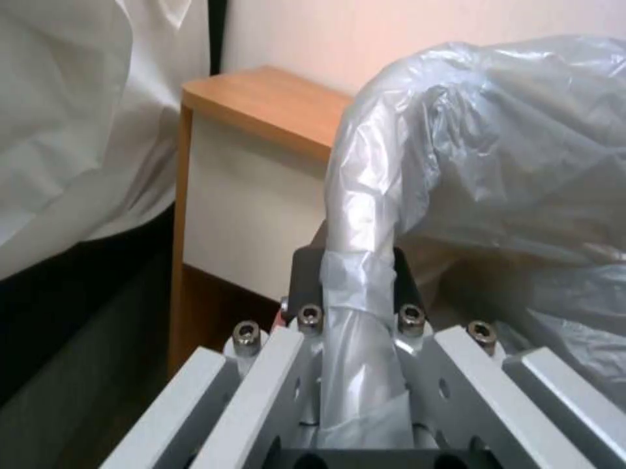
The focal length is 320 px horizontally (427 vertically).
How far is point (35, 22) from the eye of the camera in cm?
17.2

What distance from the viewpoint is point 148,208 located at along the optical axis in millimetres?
434

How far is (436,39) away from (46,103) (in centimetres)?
56.6

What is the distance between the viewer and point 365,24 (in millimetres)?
564

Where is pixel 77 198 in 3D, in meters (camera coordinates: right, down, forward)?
(-0.233, -0.028, 0.313)

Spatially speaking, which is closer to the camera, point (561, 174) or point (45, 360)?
point (561, 174)

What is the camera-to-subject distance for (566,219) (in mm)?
148

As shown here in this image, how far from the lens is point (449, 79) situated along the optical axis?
0.127m

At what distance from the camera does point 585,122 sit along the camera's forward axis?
127mm

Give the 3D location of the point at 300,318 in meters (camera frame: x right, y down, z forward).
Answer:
(-0.004, 0.020, 0.102)

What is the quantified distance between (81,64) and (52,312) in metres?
0.253

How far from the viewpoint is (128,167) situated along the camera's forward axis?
37.9cm

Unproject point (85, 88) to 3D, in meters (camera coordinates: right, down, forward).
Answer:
(-0.147, -0.071, 0.204)

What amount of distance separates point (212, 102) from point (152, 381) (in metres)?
0.449

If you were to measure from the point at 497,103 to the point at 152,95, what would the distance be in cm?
38.4

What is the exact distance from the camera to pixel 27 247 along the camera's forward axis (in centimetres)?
27.0

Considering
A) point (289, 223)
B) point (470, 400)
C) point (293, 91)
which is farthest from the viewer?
point (293, 91)

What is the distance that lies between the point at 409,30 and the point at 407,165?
20.34 inches

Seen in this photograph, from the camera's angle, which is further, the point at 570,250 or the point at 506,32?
the point at 506,32

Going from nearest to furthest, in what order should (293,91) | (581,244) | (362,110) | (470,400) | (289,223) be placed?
(470,400), (362,110), (581,244), (289,223), (293,91)

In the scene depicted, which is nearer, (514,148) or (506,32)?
(514,148)

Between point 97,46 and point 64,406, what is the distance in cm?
39.1

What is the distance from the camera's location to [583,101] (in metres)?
0.125
